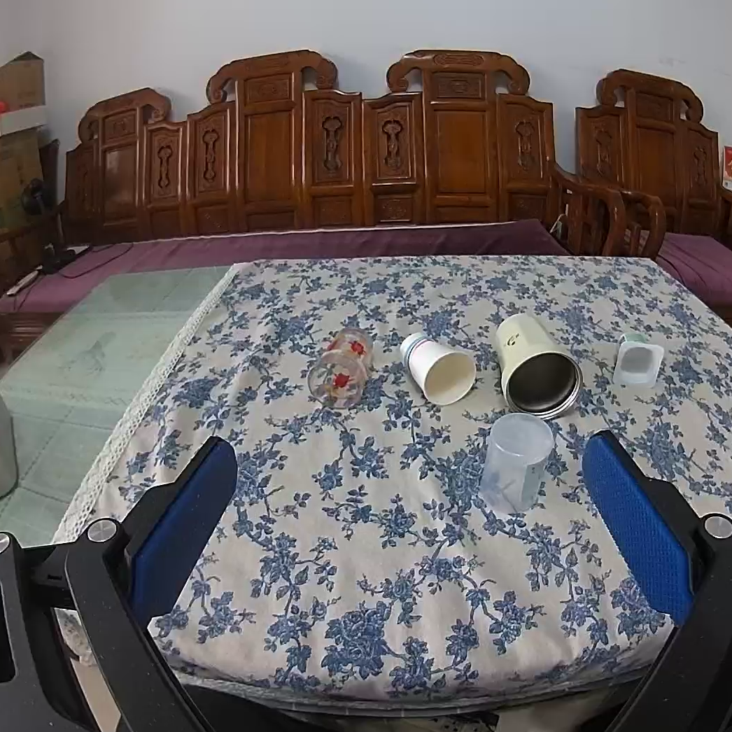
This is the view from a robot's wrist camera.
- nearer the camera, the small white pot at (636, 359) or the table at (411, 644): the table
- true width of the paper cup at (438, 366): 0.064 m
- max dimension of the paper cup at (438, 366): 0.094 m
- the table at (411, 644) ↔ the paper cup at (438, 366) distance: 0.301 m
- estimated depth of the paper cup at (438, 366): 0.485 m
